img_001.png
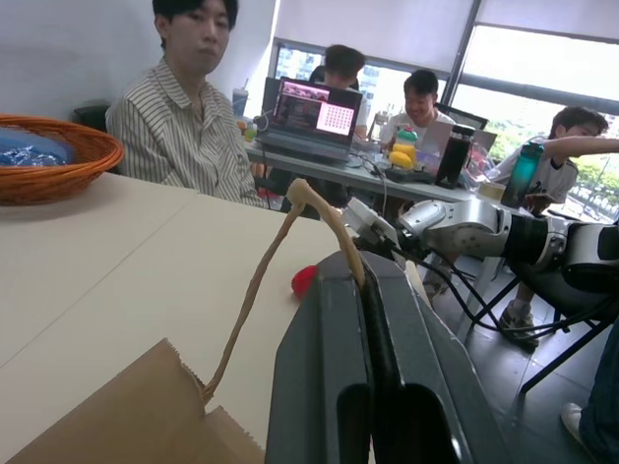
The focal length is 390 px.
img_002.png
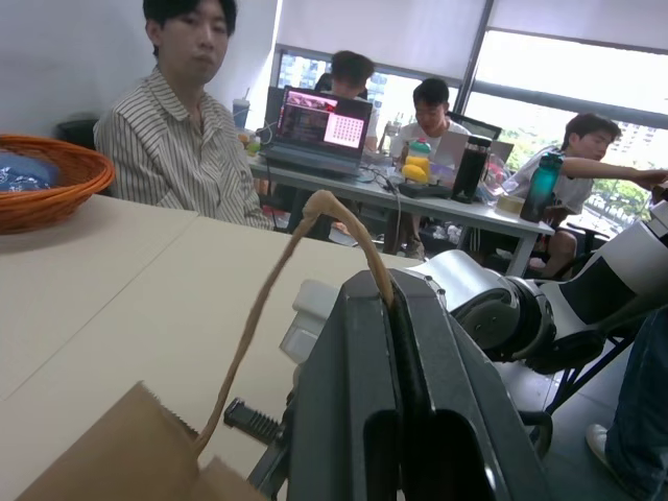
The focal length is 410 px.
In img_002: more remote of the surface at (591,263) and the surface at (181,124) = The surface at (181,124).
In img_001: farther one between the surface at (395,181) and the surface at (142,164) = The surface at (395,181).
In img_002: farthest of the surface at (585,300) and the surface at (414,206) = The surface at (414,206).
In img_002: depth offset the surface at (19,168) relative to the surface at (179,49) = -19.9 cm.
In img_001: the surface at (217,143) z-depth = 100.5 cm.
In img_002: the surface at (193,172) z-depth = 93.3 cm.
